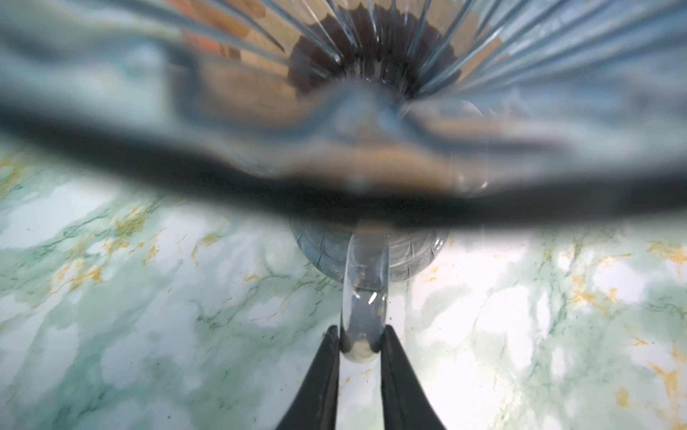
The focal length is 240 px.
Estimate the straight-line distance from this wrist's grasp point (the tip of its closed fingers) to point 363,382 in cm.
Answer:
7.0

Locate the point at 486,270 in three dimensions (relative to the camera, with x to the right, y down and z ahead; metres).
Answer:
(0.087, 0.046, 0.164)

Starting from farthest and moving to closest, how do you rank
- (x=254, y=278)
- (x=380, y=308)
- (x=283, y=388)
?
1. (x=254, y=278)
2. (x=283, y=388)
3. (x=380, y=308)

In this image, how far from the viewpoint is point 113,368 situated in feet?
0.47

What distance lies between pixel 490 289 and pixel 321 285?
0.11 metres

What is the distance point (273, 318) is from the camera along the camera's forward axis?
0.15 m

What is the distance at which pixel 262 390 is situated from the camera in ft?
0.46

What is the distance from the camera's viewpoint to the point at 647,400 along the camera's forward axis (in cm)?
13.9

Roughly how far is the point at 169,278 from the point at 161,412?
0.227 feet

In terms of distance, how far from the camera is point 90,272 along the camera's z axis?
0.16 meters

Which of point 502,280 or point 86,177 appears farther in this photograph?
point 86,177

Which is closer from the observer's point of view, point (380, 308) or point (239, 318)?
point (380, 308)

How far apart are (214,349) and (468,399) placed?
0.15m

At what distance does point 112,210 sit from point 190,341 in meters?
0.11

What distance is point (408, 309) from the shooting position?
15.6cm

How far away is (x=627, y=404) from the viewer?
0.455ft

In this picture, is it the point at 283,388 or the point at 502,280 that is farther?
the point at 502,280

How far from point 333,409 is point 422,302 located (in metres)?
0.09

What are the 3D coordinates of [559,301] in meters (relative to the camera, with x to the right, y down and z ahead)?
(0.131, 0.063, 0.158)

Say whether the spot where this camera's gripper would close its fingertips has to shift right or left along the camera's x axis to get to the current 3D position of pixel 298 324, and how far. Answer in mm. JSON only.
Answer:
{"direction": "left", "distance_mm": 37}

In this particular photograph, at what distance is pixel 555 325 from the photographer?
15.3 centimetres

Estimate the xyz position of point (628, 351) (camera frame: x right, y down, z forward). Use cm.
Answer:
(16.5, 8.8, 14.8)

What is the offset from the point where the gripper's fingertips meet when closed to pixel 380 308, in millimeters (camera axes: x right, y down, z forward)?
(9, -14, -9)

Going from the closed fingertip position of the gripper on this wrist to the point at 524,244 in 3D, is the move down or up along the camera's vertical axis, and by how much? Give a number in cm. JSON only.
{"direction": "up", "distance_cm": 2.1}

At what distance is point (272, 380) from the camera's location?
142 mm

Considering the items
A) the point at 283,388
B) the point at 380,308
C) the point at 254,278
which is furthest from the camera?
the point at 254,278

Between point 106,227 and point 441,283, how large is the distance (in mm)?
240
